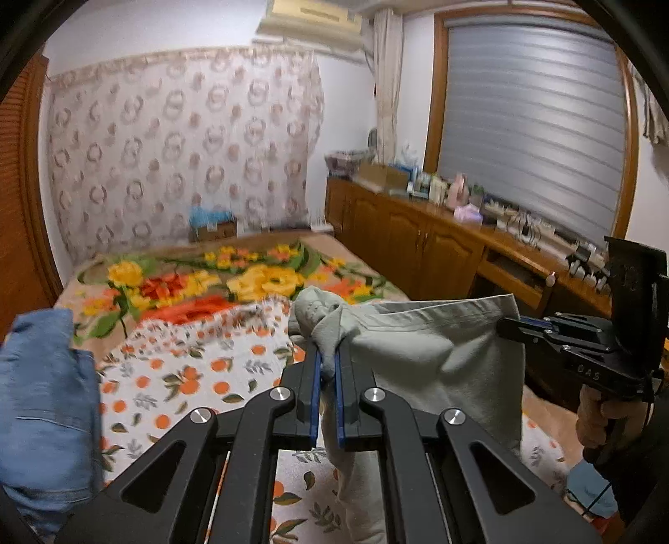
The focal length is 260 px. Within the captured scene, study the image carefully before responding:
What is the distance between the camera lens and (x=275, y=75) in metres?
1.423

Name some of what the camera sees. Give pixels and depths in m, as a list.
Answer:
- floral blanket [259,280]: 0.975 m
- orange-print sheet [188,377]: 0.281 m
- cluttered wooden cabinet [439,239]: 1.300 m

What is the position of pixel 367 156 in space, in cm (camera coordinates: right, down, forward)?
(30.0, -99.1, 183.5)

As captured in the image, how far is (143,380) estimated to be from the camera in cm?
25.8

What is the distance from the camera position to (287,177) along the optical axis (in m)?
1.883

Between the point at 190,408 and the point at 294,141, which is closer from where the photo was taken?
the point at 190,408

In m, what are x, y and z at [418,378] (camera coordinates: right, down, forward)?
(0.051, 0.054, 0.134)

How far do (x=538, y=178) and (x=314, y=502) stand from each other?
1728mm

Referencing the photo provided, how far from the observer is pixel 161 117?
1196 millimetres

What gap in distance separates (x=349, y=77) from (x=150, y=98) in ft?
5.072

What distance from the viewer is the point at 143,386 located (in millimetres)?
251

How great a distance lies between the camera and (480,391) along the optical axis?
0.142m

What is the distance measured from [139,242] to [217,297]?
4.038ft

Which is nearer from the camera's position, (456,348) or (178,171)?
(456,348)

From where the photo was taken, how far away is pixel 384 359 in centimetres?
12.4

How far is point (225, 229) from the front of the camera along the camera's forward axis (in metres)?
1.626

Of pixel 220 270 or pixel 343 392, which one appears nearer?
pixel 343 392

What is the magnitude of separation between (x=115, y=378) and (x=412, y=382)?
0.360m
